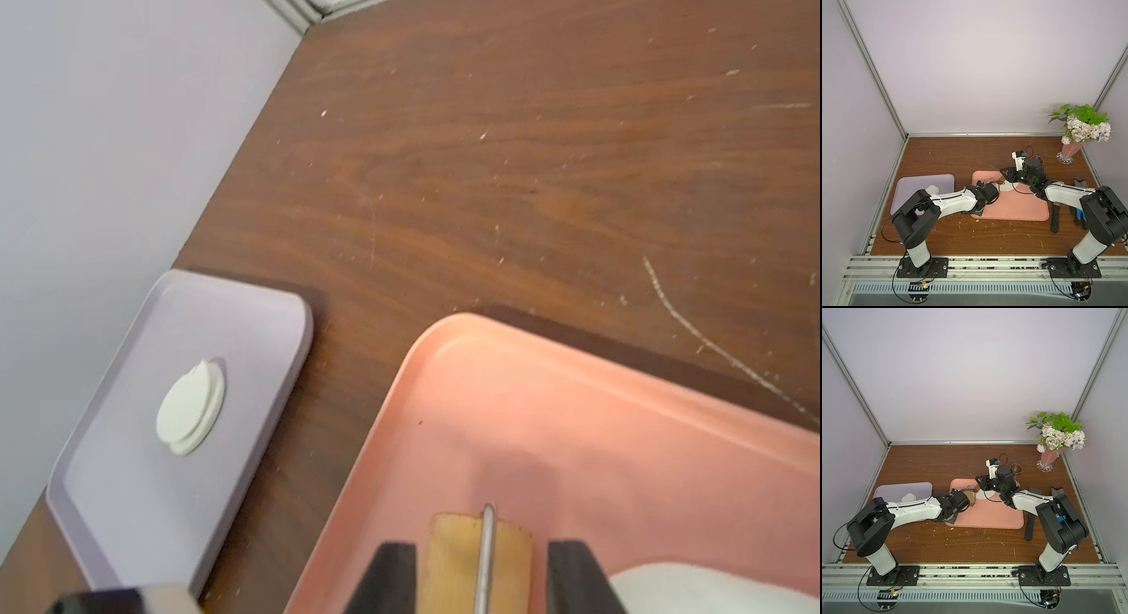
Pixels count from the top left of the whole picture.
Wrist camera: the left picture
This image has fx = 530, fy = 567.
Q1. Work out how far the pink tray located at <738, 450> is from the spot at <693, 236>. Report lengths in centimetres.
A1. 9.1

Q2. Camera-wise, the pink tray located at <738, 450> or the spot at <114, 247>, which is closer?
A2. pink tray located at <738, 450>

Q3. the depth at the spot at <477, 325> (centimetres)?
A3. 27.7

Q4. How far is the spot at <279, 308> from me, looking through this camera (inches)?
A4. 16.8

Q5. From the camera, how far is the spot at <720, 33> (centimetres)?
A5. 26.2

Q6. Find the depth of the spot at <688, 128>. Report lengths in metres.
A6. 0.251

